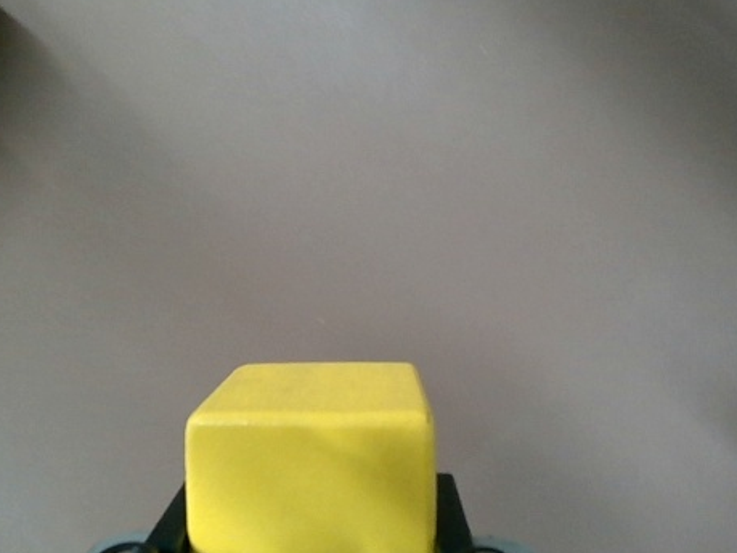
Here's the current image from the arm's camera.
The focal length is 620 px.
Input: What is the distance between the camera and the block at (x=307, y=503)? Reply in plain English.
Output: The depth is 12.4 centimeters.
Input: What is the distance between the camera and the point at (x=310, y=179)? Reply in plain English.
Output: The depth is 51.9 centimeters.
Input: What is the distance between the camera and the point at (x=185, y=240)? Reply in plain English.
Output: The depth is 53.6 centimeters.
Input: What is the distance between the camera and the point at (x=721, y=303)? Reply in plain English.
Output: The depth is 49.6 centimeters.
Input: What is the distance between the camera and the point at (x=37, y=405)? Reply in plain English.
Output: The depth is 57.0 centimeters.
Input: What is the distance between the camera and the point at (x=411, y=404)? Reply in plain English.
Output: The depth is 13.2 centimeters.
